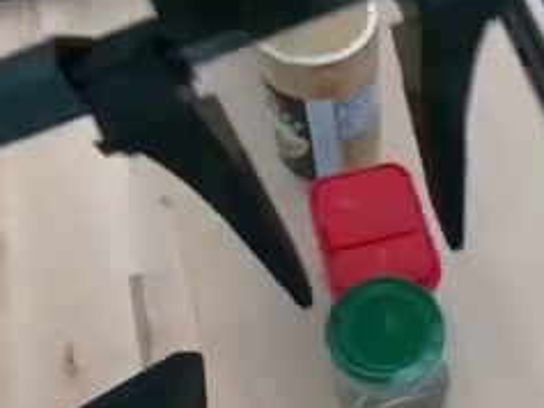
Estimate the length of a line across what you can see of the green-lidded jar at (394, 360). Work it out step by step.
True span ≈ 3.9 cm
Edges: (339, 374), (444, 349)
Span in the image = √((444 − 339)² + (374 − 349)²) = 108 px
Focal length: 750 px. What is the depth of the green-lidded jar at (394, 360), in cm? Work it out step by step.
Depth = focal length × true span ÷ span in the image = 750 × 3.9 ÷ 108 = 27.1 cm
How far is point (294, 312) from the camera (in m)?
0.551
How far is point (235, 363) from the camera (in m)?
0.536
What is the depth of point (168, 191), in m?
0.604
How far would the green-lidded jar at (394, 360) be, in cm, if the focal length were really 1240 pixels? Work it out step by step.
Depth = focal length × true span ÷ span in the image = 1240 × 3.9 ÷ 108 = 44.8 cm
